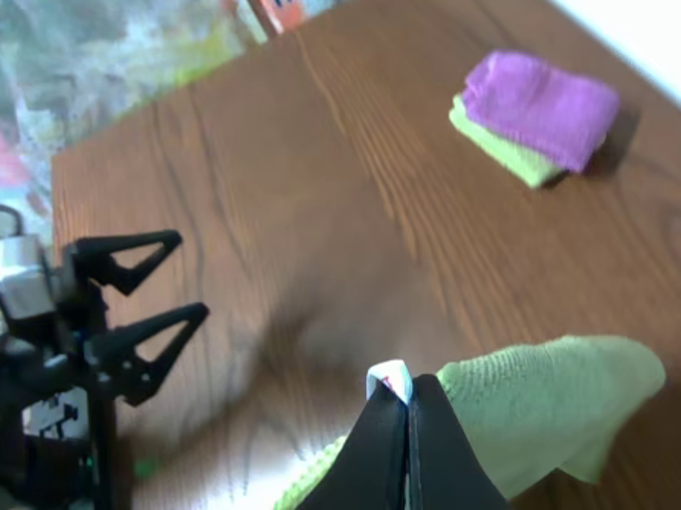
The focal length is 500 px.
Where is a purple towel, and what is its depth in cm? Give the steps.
Pixel: (548, 107)
Endpoints: (474, 70), (604, 135)
Size in the image = √((604 - 474)² + (135 - 70)²) = 145 px
True size ≈ 16.0 cm
Distance from the camera = focal length · true size / size in the image = 500 · 16.0 / 145 = 55.2 cm
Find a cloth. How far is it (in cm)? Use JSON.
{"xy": [518, 158], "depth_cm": 54.8}
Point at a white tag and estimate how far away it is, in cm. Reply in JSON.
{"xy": [399, 385], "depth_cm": 8.6}
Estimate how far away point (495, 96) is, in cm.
53.9
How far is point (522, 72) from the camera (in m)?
0.54
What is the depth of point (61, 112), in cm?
103.9
